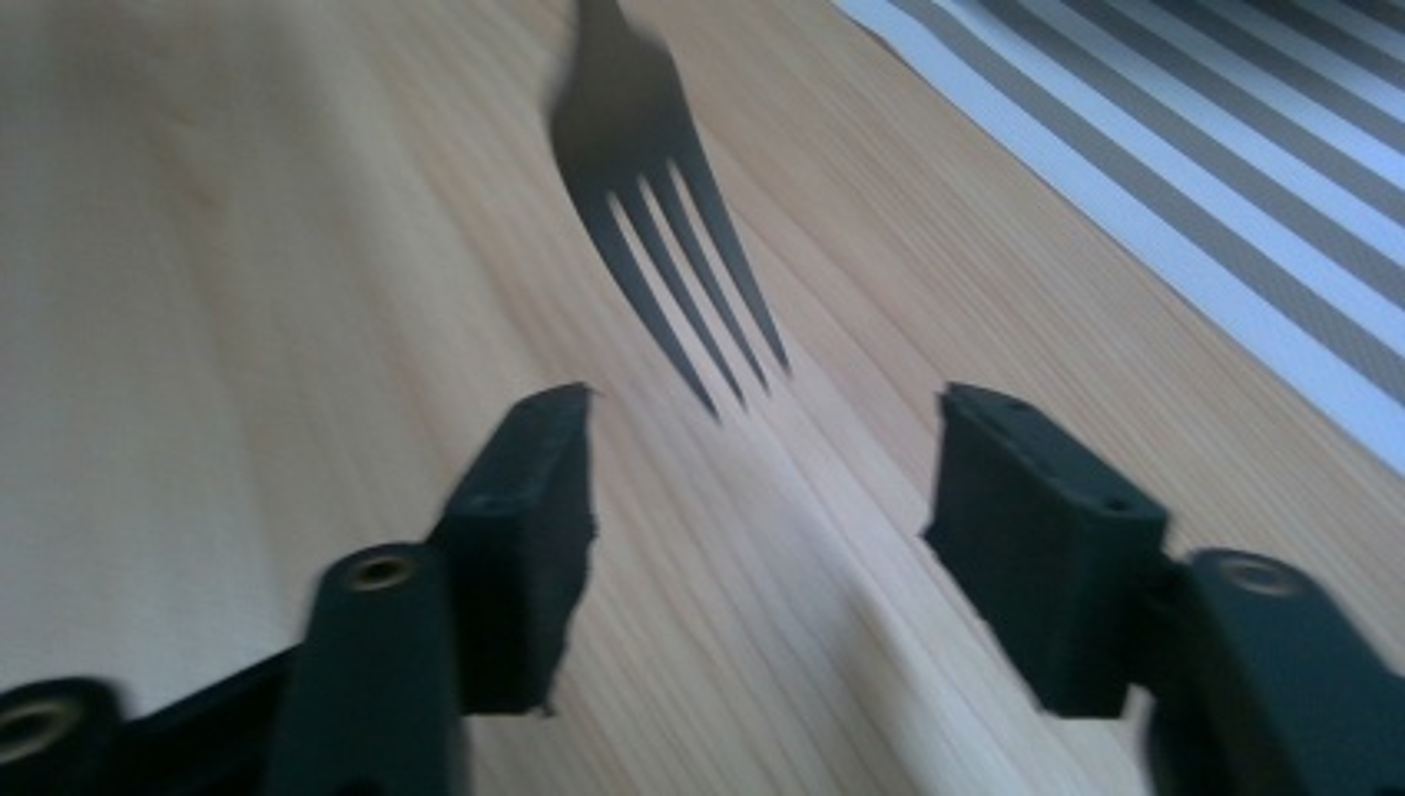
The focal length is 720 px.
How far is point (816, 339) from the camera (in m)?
0.174
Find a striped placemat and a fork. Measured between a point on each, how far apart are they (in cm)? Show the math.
Striped placemat: at (1201, 117), depth ~ 20.1 cm
Fork: at (627, 144), depth ~ 21.4 cm
Difference across the image ~ 16.3 cm
Depth difference = 21.4 - 20.1 = 1.3 cm
Distance = sqrt(difference across the image**2 + depth difference**2) = sqrt(16.3**2 + 1.3**2) = 16.4 cm
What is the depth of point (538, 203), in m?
0.205
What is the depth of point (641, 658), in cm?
14.0
